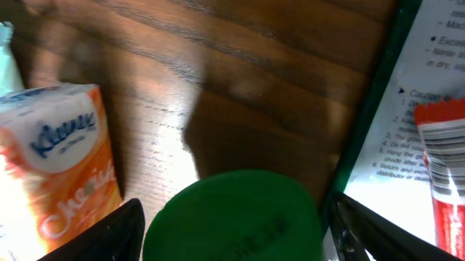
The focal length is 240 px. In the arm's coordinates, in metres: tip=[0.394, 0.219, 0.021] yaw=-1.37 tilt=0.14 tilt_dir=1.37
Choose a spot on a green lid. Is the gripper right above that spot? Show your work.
Green lid: pixel (241, 217)
Spot straight below the gripper: (229, 215)
Error right in the image ≈ 0.006 m
Error up in the image ≈ 0.005 m
Image right, in the arm's axes = (cos(yaw), sin(yaw)) = (cos(-1.37), sin(-1.37)) = (0.199, -0.980)
Image up, in the arm's axes = (-sin(yaw), cos(yaw)) = (0.980, 0.199)
Move = error right · image right + error up · image up = 0.006 · (0.199, -0.980) + 0.005 · (0.980, 0.199) = (0.006, -0.005) m
Target = tip + move = (0.394, 0.219) + (0.006, -0.005) = (0.400, 0.214) m
Distance to move = √(0.006² + (-0.005)²) = 0.008 m
Lined up (within 0.02 m)? 0.008 < 0.02, so yes
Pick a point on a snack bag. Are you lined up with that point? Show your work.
Snack bag: pixel (60, 193)
Spot straight below the gripper: (229, 215)
Error right in the image ≈ -0.062 m
Error up in the image ≈ 0.013 m
Image right, in the arm's axes = (cos(yaw), sin(yaw)) = (cos(-1.37), sin(-1.37)) = (0.199, -0.980)
Image up, in the arm's axes = (-sin(yaw), cos(yaw)) = (0.980, 0.199)
Move = error right · image right + error up · image up = -0.062 · (0.199, -0.980) + 0.013 · (0.980, 0.199) = (0.000, 0.063) m
Target = tip + move = (0.394, 0.219) + (0.000, 0.063) = (0.394, 0.282) m
Distance to move = √(0.000² + 0.063²) = 0.063 m
Lined up (within 0.02 m)? 0.063 ≥ 0.02, so no
